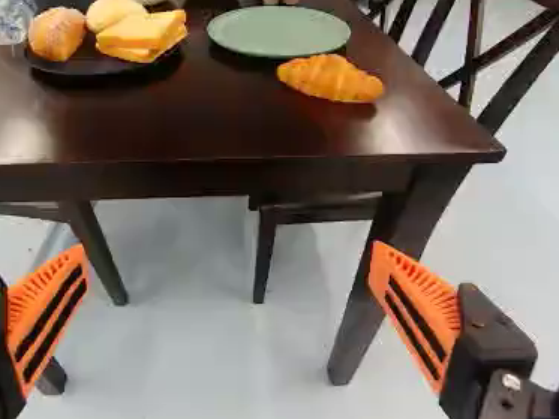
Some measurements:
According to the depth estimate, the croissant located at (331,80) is 46 cm from the camera.
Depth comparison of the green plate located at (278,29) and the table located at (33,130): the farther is the green plate.
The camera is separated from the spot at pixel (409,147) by 41 cm.
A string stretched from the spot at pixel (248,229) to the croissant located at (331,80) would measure 82 cm.
